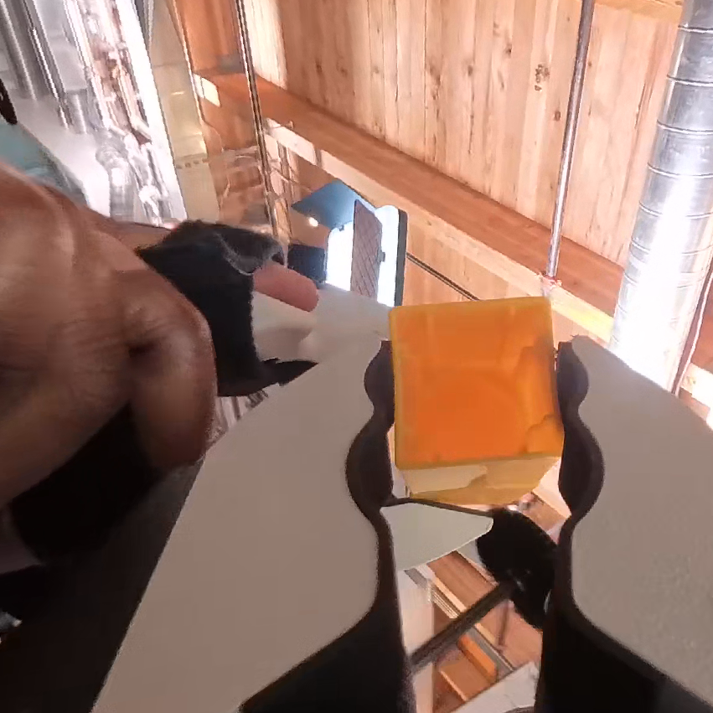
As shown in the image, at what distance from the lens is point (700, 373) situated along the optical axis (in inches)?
95.18

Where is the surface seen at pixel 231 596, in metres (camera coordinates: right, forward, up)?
(-0.013, 0.077, -0.027)

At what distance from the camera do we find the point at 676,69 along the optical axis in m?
1.667

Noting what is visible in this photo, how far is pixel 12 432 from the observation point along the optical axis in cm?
11.0

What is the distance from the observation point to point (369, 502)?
0.096 meters

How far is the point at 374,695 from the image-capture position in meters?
0.073

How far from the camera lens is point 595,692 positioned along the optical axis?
0.066 m

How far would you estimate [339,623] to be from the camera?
0.072 m

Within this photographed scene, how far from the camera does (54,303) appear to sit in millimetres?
106

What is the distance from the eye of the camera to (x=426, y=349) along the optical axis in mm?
128
